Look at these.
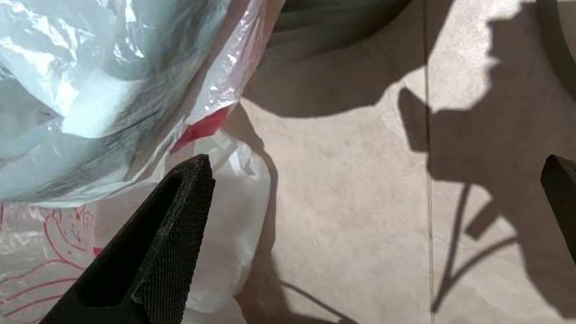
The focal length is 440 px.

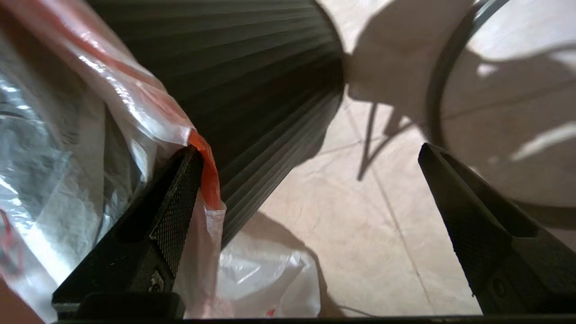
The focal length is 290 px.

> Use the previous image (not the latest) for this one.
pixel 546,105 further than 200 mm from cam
yes
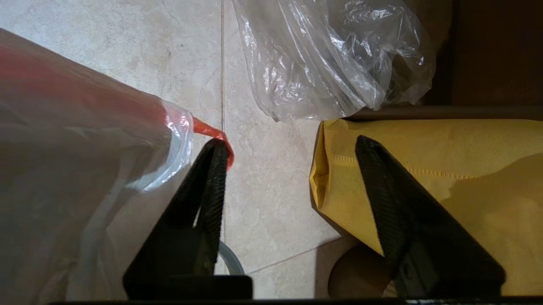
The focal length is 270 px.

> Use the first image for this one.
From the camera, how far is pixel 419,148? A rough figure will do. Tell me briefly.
Roughly 355 mm.
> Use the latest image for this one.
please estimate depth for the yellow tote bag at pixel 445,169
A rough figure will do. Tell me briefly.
Roughly 310 mm.
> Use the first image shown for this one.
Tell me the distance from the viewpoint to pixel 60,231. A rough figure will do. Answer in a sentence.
It's about 495 mm away.
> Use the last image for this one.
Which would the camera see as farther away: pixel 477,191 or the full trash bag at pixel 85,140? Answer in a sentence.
My answer is pixel 477,191.
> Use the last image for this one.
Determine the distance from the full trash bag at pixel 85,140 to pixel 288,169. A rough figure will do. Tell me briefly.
Straight line: 270 mm.
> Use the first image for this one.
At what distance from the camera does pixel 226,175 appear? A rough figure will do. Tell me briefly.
Estimated at 411 mm.
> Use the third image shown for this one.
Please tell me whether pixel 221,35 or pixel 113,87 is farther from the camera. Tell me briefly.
Pixel 221,35.
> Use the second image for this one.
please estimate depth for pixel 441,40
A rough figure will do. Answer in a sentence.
Pixel 441,40 sits about 282 mm away.
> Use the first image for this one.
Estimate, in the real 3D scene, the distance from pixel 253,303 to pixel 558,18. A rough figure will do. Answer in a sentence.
That's roughly 407 mm.
